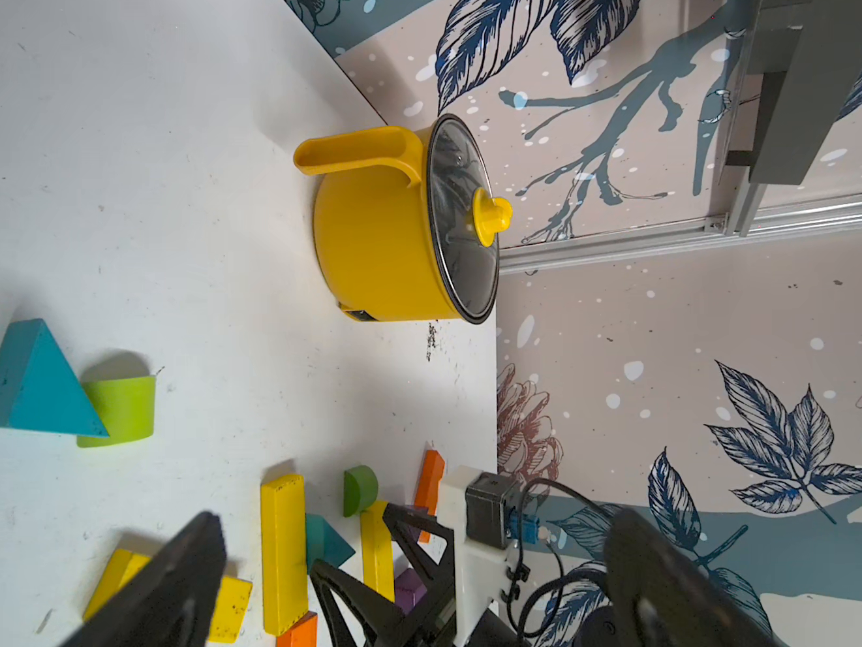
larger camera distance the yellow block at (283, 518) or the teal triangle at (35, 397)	The yellow block
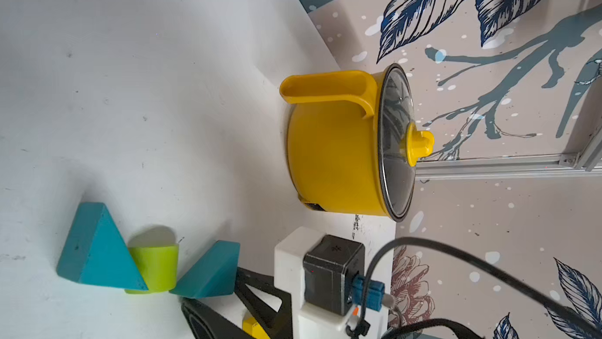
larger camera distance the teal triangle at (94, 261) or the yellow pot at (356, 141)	The yellow pot
